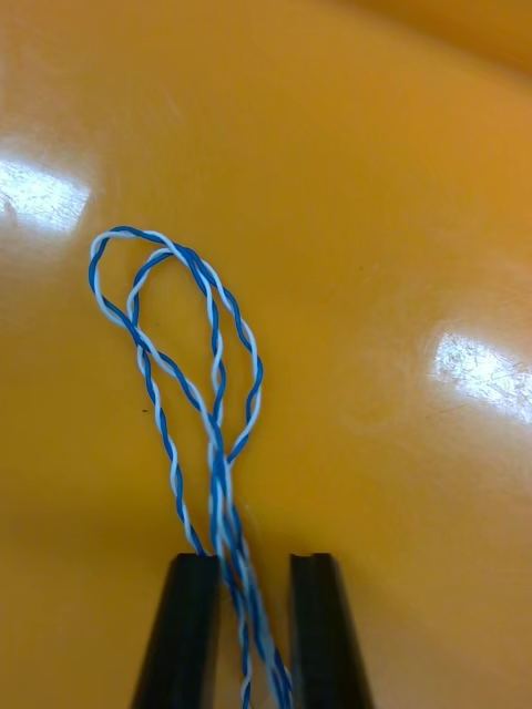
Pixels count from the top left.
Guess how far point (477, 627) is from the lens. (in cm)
10.6 cm
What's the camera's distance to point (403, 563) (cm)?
10.5 cm
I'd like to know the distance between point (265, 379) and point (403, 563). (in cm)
5.6 cm
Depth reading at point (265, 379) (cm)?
10.4 cm
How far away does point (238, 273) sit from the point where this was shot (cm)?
10.4 cm
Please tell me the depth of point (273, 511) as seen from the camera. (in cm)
10.5 cm
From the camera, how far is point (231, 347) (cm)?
10.4 cm
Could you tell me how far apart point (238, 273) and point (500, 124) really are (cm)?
7.3 cm
